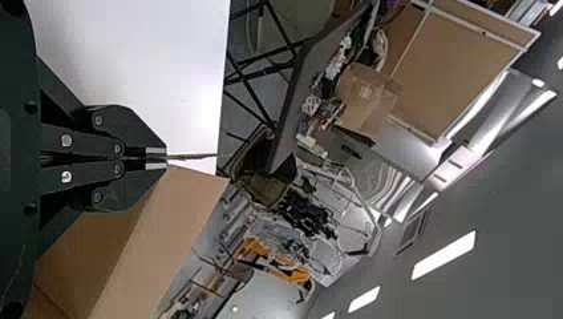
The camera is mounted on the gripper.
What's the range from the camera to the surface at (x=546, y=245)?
approx. 2.28 metres
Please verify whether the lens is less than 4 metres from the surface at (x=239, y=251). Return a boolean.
false
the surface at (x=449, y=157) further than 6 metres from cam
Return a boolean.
false
